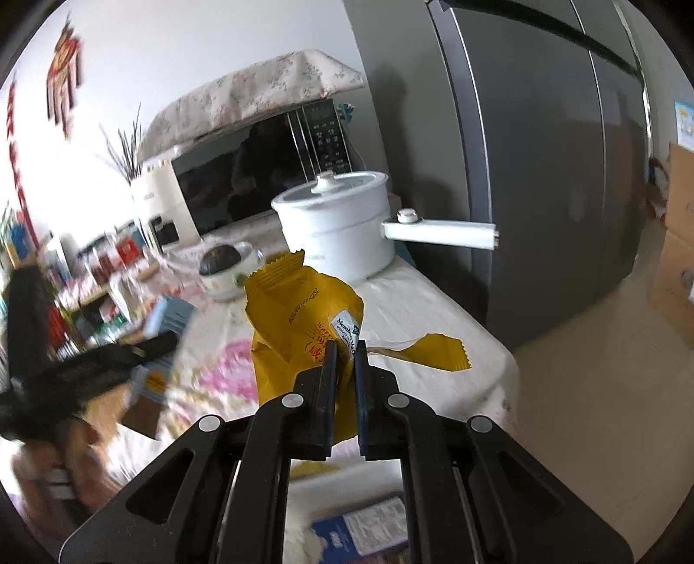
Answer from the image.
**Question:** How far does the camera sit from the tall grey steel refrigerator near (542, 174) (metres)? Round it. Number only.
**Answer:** 0.37

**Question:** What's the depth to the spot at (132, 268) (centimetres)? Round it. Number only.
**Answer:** 75

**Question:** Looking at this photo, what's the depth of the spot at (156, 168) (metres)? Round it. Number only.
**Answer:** 0.63

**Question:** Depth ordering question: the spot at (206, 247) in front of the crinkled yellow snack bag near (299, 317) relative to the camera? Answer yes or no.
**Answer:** no

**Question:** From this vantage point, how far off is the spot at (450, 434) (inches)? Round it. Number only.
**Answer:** 3

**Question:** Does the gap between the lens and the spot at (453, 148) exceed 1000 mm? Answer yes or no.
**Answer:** no

